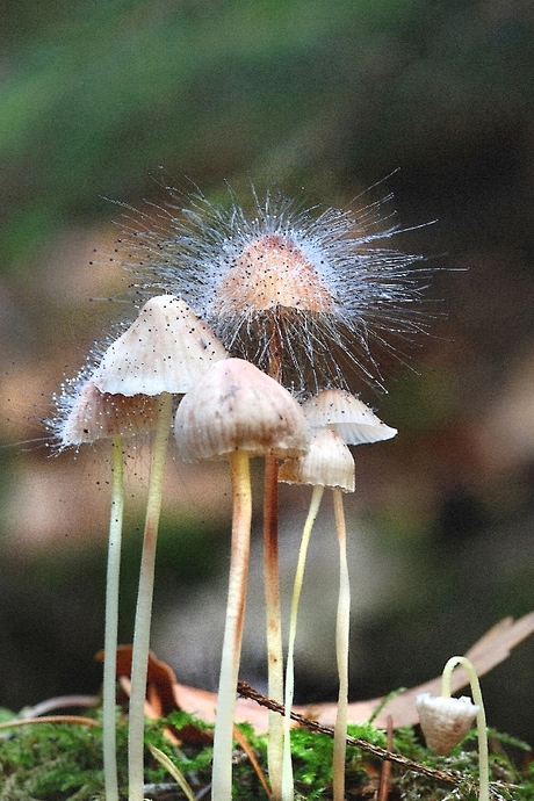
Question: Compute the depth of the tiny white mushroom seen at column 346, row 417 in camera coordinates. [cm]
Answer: 15.4

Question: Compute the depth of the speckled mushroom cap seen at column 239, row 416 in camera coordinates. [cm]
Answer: 13.4

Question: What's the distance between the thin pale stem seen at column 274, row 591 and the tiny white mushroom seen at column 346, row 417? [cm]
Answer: 2.3

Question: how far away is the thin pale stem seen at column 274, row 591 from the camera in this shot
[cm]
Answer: 15.2

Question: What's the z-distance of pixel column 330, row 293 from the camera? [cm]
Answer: 16.3

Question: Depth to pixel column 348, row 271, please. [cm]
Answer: 16.7

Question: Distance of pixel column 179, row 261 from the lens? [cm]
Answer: 16.9

